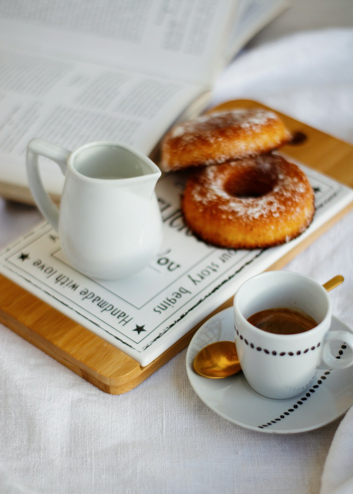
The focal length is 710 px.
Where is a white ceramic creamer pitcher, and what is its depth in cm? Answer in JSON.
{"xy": [101, 206], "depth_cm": 42.0}
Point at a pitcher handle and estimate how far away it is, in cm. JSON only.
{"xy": [36, 179], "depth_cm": 45.9}
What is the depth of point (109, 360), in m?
0.418
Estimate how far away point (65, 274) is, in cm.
47.4
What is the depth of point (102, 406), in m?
0.414
